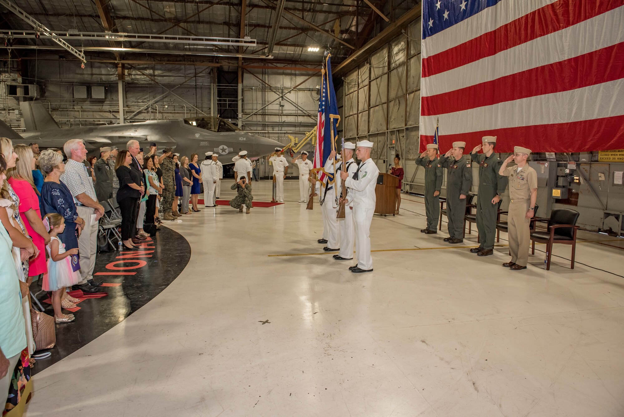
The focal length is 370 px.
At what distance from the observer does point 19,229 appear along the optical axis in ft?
7.16

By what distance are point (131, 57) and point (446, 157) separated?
70.3ft

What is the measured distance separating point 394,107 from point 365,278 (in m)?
14.5

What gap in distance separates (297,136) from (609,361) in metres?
23.4

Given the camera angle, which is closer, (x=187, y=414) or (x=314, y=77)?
(x=187, y=414)

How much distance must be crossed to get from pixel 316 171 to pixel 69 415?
14.6 ft

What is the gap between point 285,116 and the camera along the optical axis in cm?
2492

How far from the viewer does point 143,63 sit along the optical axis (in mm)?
21281

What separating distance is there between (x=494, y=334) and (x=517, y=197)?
2.63m

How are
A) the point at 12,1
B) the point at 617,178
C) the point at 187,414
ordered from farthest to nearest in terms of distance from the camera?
the point at 12,1, the point at 617,178, the point at 187,414

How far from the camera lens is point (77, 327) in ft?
10.5

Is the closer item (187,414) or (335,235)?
(187,414)

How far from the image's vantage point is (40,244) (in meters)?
2.74

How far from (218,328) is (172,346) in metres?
0.42

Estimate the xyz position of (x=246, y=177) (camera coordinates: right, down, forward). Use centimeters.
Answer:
(-177, -82, 991)

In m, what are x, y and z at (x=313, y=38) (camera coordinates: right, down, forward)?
(0.06, -9.75, 21.25)

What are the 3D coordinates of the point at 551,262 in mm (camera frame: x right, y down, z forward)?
(3513, 791, 5430)

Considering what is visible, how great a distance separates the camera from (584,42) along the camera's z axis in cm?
543

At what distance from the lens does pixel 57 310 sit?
325 centimetres

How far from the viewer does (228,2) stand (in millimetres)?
17672

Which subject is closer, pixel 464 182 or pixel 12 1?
pixel 464 182

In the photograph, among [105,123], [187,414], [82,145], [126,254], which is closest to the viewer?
[187,414]

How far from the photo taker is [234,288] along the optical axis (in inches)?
165
